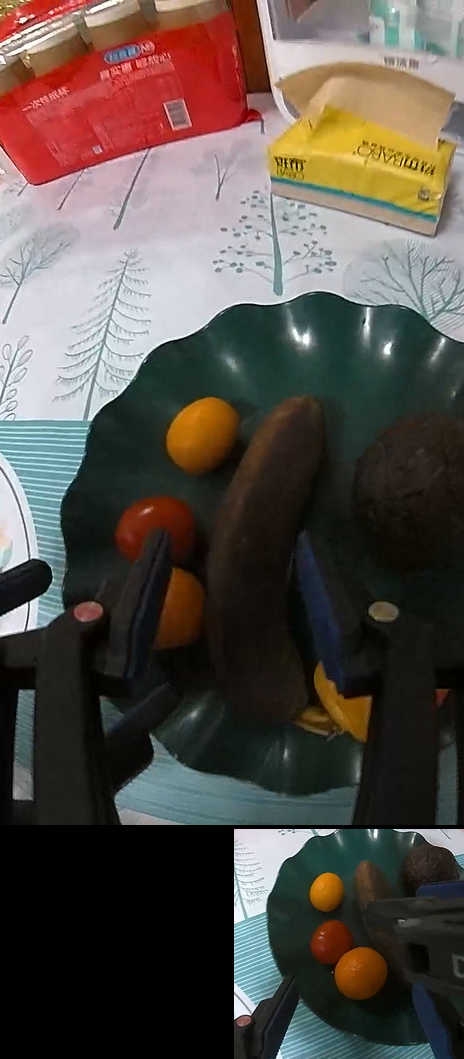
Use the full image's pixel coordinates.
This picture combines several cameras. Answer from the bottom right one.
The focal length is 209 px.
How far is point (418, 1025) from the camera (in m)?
0.145
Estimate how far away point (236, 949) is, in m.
0.170
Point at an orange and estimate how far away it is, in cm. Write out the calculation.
Pixel: (360, 973)
Endpoints: (339, 991), (382, 956)
Apparent span = √((382 - 339)² + (991 - 956)²) = 55 px
Real span ≈ 4.0 cm
Depth = focal length · real span / apparent span = 209 · 4.0 / 55 = 15.2 cm
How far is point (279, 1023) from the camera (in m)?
0.083
